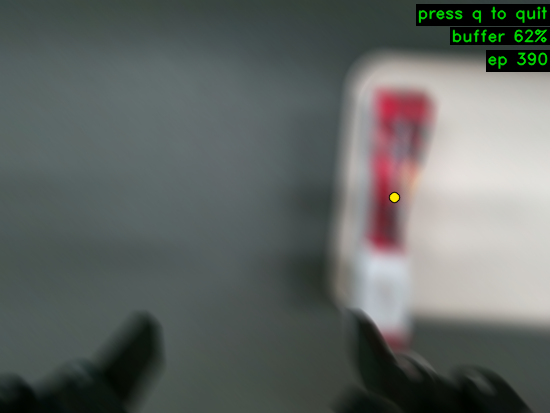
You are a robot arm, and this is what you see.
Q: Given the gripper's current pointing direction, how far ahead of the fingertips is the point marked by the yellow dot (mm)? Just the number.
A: 131
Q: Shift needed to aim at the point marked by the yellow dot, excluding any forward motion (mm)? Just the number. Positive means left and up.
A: -114, 42
